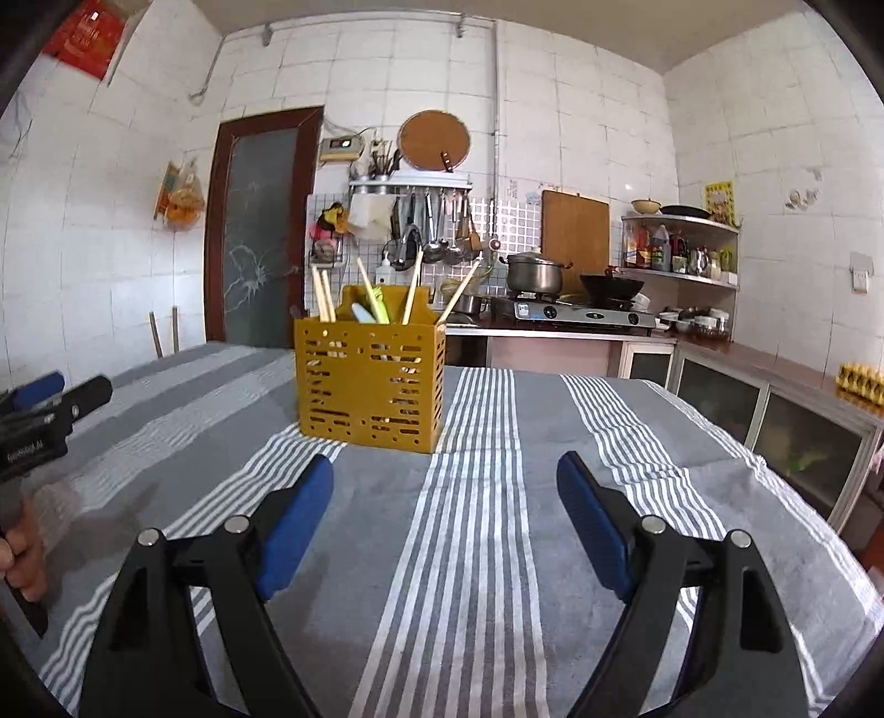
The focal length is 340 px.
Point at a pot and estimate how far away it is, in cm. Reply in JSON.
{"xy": [533, 274], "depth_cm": 132.8}
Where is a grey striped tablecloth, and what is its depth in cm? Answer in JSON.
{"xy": [481, 497], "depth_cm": 26.3}
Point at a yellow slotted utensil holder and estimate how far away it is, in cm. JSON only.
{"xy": [371, 381], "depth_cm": 33.0}
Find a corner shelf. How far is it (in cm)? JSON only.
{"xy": [685, 277], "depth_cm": 141.7}
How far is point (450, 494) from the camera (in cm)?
26.7
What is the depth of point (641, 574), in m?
0.054
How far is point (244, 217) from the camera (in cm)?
147.9
